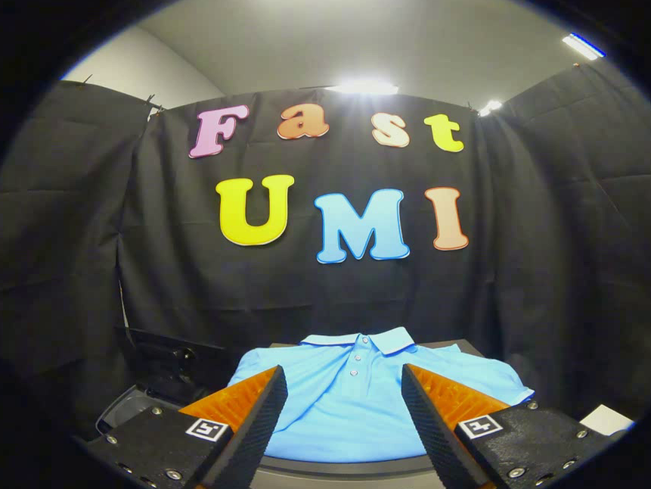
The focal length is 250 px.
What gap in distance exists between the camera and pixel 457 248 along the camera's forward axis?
0.890m

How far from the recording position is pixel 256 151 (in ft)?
3.257

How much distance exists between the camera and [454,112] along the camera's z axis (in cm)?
99.3

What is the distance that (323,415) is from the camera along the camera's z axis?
0.634ft

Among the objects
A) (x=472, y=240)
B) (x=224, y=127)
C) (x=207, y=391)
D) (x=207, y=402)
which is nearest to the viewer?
(x=207, y=402)

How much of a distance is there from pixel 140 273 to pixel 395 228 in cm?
107.1

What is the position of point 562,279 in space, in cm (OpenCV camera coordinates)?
(76.2, 10.7, 51.7)

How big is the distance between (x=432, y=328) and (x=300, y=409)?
0.836 metres

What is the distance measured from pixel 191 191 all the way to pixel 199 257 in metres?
0.326

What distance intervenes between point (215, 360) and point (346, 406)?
295 millimetres

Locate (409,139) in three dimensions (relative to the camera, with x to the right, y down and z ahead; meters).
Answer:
(0.363, -0.554, 0.985)

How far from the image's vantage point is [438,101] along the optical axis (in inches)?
40.18

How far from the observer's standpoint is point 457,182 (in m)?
0.925

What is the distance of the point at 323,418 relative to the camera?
7.45 inches

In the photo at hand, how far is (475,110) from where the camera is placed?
97.2cm

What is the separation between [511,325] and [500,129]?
990mm

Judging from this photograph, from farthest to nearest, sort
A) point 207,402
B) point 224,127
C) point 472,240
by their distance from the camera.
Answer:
point 224,127 → point 472,240 → point 207,402

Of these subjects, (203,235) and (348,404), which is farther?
(203,235)

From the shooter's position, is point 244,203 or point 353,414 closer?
point 353,414

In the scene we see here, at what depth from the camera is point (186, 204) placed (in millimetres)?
922

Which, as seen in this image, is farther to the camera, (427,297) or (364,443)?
(427,297)

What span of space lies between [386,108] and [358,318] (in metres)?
1.118

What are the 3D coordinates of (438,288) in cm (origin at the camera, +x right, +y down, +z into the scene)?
(44.4, 19.1, 88.6)
